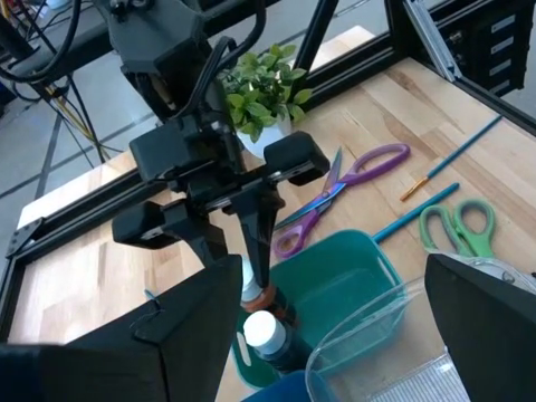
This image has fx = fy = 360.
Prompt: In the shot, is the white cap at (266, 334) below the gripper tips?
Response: Yes.

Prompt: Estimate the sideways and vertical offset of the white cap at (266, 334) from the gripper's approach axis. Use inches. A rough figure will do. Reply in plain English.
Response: The in-plane displacement from the gripper axis to the white cap at (266, 334) amounts to 1 in left and 5 in down.

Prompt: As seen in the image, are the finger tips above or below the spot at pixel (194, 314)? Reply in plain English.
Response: In the image, the finger tips are above the spot at pixel (194, 314).

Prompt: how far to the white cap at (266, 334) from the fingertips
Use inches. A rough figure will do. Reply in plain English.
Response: Straight-line range from the fingertips to the white cap at (266, 334): 7 in.

